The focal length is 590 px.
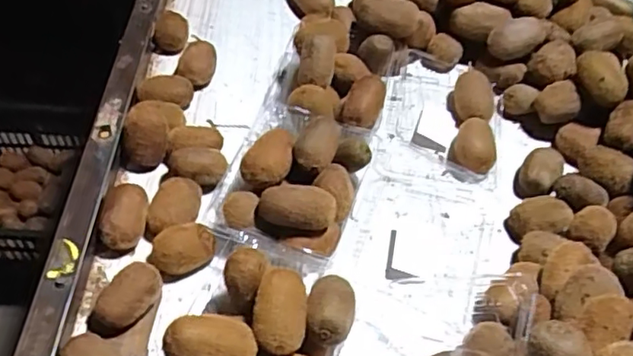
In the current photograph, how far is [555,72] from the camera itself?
2.356ft

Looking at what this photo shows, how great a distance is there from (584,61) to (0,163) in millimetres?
1229

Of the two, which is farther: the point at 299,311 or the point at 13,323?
the point at 13,323

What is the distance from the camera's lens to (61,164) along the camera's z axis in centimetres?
134.0

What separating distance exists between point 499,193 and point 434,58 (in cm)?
20.6

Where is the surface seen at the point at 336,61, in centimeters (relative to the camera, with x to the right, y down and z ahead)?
(2.2, -12.7, 64.8)

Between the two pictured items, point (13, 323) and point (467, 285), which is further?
point (13, 323)

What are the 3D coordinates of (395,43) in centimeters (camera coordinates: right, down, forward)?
(9.5, -16.1, 71.3)

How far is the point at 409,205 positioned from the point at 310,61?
182 millimetres

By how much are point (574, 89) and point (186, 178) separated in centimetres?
45.5

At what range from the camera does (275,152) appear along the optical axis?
53.2cm

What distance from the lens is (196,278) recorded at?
20.74 inches

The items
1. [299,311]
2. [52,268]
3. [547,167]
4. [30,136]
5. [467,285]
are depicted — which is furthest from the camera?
[30,136]

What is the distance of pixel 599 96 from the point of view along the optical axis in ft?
2.226

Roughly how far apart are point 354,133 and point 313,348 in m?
0.235

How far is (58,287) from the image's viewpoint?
1.567 ft

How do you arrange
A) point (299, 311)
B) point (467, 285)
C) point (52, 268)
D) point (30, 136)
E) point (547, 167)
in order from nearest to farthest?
point (299, 311), point (52, 268), point (467, 285), point (547, 167), point (30, 136)

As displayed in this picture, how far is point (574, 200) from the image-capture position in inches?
23.91

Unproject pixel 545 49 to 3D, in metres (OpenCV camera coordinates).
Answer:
(0.292, -0.164, 0.755)

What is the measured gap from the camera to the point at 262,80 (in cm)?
70.4

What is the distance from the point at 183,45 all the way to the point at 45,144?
80.1 centimetres

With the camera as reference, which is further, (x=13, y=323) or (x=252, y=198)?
(x=13, y=323)

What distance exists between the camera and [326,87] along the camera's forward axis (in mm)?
616
